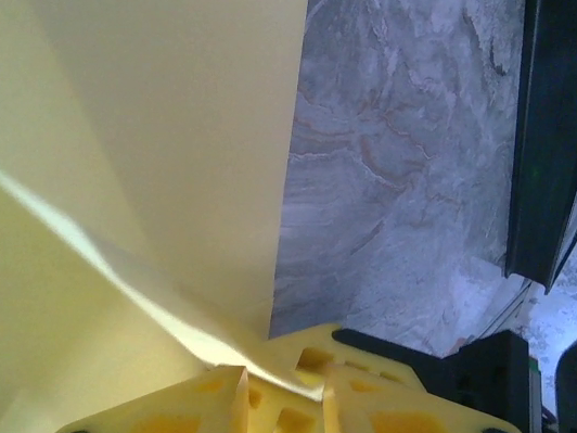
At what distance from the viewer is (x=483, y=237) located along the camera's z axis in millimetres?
331

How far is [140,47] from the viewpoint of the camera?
3.21 inches

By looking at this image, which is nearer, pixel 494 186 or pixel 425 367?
pixel 425 367

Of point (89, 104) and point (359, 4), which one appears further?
point (359, 4)

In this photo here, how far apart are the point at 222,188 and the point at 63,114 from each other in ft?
0.14

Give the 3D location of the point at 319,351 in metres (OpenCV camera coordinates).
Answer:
(0.009, 0.041, 0.129)

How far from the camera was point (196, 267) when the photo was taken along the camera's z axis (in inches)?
4.48

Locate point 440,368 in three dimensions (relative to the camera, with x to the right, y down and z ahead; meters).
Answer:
(0.046, 0.046, 0.129)

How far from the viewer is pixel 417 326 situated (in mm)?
288

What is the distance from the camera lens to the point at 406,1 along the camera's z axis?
14.2cm

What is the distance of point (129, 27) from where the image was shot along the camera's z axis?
0.08 m

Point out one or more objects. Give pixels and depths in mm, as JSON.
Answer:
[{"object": "paper", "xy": [143, 129], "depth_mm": 88}]

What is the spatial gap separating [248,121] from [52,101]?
4.8cm

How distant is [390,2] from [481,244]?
24.7 centimetres

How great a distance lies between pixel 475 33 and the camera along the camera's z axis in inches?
7.46

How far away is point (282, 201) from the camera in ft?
0.43

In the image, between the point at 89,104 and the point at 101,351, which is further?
the point at 101,351

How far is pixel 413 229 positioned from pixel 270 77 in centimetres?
13.7
